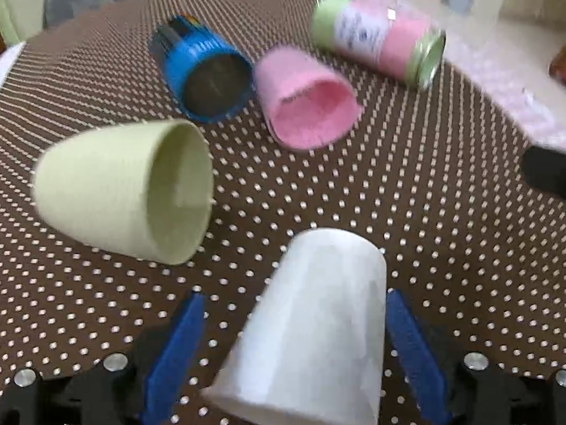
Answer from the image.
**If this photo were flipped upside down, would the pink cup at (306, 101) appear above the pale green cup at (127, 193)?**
no

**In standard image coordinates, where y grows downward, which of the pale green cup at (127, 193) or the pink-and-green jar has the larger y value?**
the pale green cup

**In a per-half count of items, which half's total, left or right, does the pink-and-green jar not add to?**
left

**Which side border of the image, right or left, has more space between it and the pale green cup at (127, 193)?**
right

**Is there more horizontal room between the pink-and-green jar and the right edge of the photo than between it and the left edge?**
no

